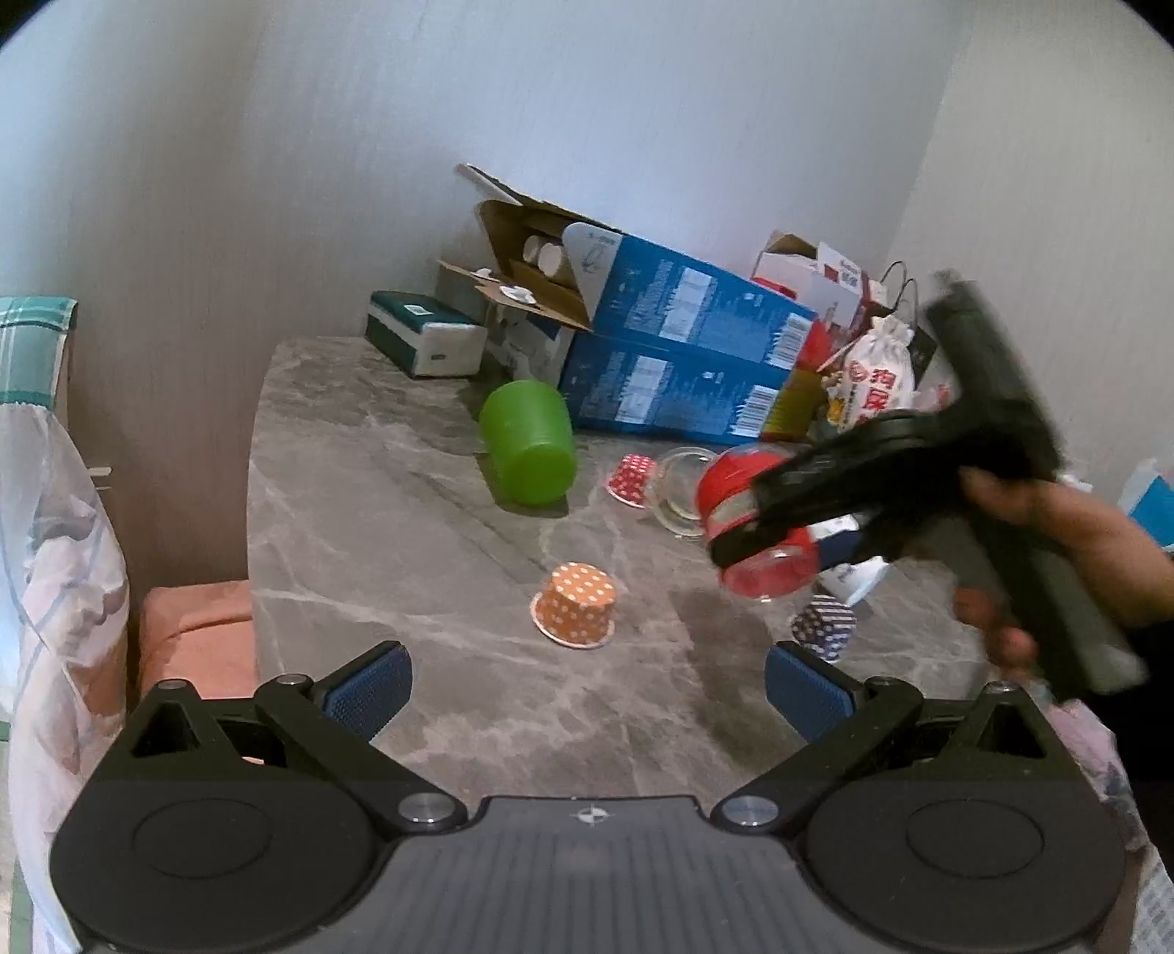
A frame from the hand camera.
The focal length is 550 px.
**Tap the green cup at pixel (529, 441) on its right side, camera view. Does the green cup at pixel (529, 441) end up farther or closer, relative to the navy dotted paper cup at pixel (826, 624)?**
farther

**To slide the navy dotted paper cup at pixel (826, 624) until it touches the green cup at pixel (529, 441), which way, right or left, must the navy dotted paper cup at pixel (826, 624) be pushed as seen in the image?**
left

